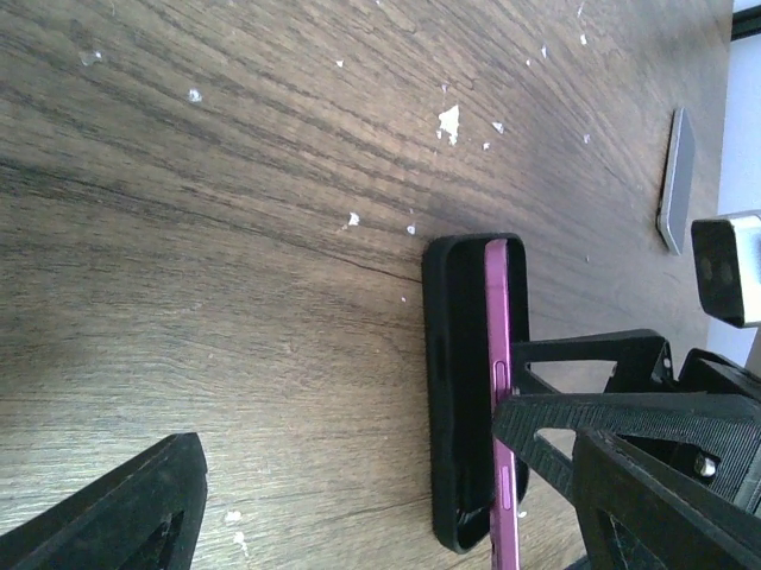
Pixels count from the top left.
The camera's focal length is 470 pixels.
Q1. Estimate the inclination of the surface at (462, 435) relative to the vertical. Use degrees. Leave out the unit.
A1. 87

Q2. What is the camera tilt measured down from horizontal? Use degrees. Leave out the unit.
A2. 46

